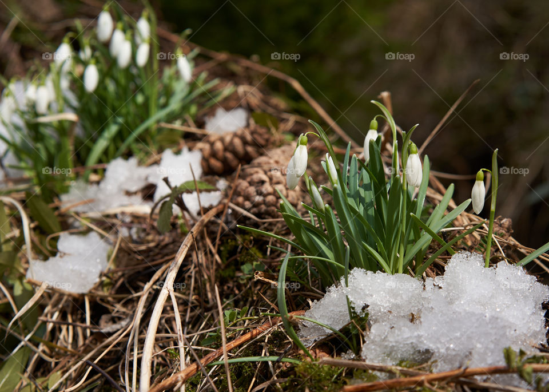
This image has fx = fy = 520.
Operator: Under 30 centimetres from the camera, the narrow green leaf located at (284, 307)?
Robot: Yes.
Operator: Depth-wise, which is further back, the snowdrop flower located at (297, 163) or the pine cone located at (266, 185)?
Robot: From the camera's viewpoint, the farther of the snowdrop flower located at (297, 163) and the pine cone located at (266, 185) is the pine cone.
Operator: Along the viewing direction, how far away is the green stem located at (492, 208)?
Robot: Seen from the camera, the green stem located at (492, 208) lies at a depth of 22.7 centimetres.
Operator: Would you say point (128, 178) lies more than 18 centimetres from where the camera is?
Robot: Yes.
